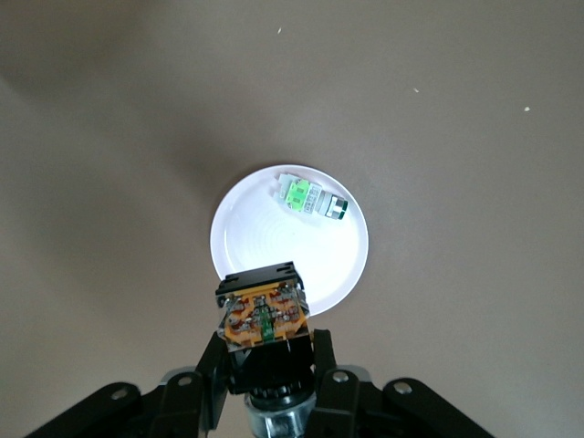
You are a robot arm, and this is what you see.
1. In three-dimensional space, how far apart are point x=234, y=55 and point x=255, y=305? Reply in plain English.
Estimated: 13.1 in.
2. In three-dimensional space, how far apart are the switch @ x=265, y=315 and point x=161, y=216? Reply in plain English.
Estimated: 12.5 in.
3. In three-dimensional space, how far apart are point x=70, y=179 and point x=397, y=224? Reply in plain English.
Estimated: 15.5 in.
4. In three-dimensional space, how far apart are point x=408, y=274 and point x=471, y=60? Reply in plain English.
Estimated: 10.0 in.
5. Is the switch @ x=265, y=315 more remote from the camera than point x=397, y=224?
no
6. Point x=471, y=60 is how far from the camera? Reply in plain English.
Close to 15.4 in.
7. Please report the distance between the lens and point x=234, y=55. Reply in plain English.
Estimated at 15.5 in.
